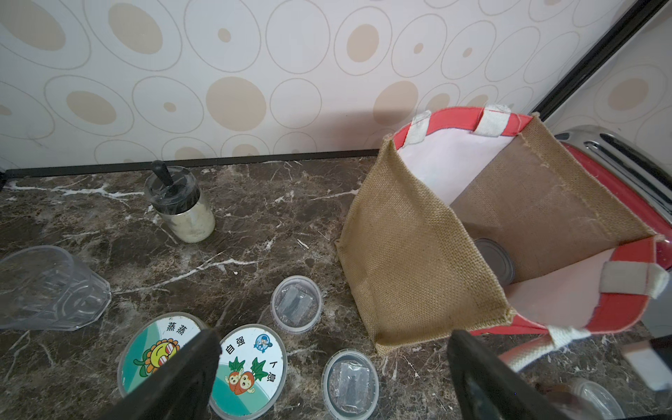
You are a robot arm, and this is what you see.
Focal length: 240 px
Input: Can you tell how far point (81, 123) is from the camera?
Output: About 39.5 cm from the camera.
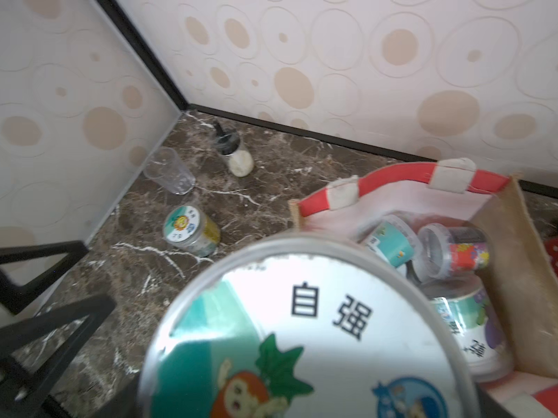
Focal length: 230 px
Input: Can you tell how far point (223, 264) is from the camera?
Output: About 6.6 cm from the camera.
